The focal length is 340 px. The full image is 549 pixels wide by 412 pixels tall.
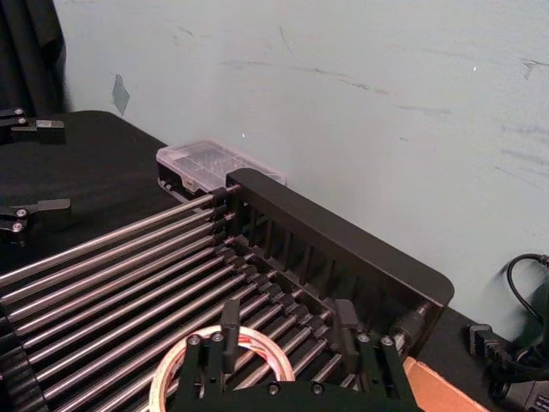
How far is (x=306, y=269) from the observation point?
11.50 inches

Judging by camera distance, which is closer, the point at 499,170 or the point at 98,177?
the point at 499,170

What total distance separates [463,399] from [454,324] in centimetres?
11.0

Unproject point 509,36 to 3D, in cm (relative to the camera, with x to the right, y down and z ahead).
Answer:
(15.7, -11.8, 22.7)

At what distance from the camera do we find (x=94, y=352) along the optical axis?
24.3cm

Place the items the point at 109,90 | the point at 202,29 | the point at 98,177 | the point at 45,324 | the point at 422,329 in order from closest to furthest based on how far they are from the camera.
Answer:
the point at 422,329, the point at 45,324, the point at 202,29, the point at 98,177, the point at 109,90

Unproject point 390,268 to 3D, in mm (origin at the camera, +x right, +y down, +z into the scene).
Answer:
(79, 40, 235)

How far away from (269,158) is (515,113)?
263mm

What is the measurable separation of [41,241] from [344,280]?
31.1 centimetres

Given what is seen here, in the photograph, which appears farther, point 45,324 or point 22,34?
point 22,34

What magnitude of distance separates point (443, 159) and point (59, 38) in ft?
2.82

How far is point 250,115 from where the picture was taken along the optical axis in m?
0.43

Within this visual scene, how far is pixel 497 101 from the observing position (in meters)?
0.24

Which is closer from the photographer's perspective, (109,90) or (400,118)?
(400,118)

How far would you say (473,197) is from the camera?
10.94 inches

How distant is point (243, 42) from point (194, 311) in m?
0.30

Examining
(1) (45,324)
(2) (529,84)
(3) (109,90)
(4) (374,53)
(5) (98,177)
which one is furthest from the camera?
(3) (109,90)

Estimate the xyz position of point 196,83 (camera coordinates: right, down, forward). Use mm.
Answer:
(-114, -183, 482)

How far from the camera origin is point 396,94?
11.51 inches

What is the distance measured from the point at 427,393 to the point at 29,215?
28.6cm

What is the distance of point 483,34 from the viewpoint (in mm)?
236

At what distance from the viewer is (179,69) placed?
19.64 inches

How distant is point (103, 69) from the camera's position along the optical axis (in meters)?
0.67
